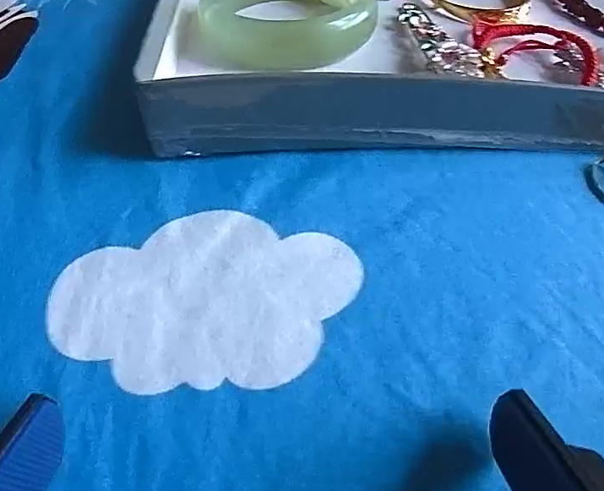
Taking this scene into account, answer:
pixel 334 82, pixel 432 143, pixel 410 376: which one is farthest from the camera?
pixel 432 143

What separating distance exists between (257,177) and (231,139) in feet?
0.05

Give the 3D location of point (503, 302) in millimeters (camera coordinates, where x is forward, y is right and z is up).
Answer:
(140, 57, -16)

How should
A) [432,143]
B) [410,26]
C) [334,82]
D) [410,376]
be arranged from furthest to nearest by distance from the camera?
[410,26] → [432,143] → [334,82] → [410,376]

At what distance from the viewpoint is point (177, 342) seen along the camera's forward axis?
0.13 metres

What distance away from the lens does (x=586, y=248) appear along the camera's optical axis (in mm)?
151

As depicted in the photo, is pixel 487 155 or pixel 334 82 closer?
pixel 334 82

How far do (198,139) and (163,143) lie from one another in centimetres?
1.2

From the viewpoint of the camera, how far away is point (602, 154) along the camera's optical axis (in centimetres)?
17.5

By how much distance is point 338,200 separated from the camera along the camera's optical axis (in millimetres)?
162

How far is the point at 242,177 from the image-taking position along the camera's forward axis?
0.550 feet

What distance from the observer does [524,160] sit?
6.82 inches

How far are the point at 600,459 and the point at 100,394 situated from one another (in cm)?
11.6

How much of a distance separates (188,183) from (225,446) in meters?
0.09

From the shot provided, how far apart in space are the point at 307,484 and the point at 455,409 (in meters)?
0.04

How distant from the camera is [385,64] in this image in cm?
20.3

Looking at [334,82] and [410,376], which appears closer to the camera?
[410,376]

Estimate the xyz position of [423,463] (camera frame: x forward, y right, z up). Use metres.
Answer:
(0.113, 0.029, -0.051)

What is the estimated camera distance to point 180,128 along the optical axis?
0.16 m

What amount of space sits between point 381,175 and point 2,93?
17.4cm

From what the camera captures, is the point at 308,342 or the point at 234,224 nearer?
the point at 308,342

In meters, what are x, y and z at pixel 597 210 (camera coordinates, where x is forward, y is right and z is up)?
(0.161, 0.103, 0.012)

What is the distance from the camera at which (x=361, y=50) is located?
0.685 feet
